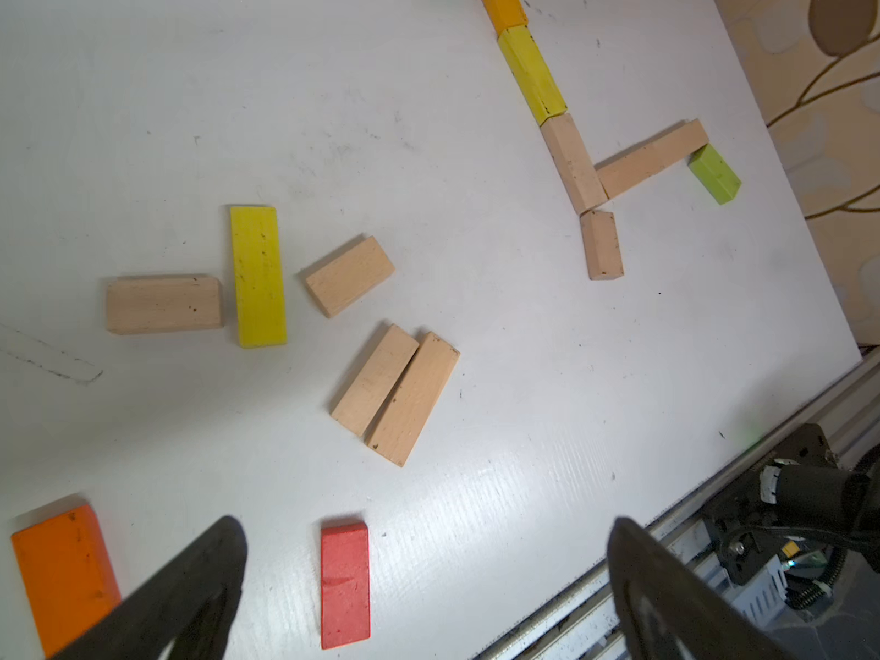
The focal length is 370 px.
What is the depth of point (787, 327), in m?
0.422
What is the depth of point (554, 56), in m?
0.378
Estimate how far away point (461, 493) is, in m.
0.272
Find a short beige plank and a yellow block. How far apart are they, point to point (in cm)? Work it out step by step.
Short beige plank: pixel (368, 390), depth ~ 25.0 cm
Yellow block: pixel (254, 225), depth ~ 24.5 cm
Difference in the image plane ~ 12.8 cm
Depth difference = 25.0 - 24.5 = 0.5 cm
Distance = sqrt(difference in the image plane**2 + depth difference**2) = sqrt(12.8**2 + 0.5**2) = 12.8 cm
